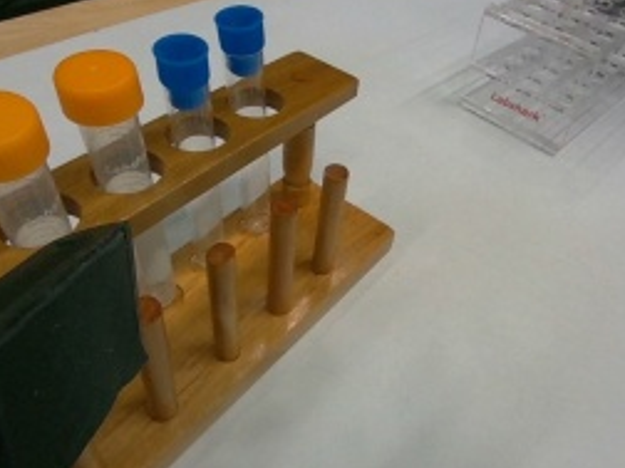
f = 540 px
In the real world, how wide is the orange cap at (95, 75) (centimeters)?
1.9 cm

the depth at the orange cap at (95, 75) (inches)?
5.5 in

